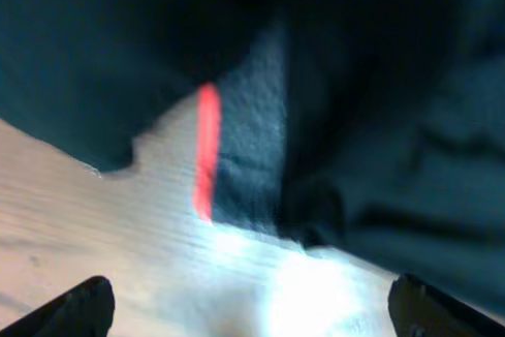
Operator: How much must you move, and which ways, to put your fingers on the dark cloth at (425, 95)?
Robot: 8.5 centimetres to the right, 3.5 centimetres up, 9.2 centimetres forward
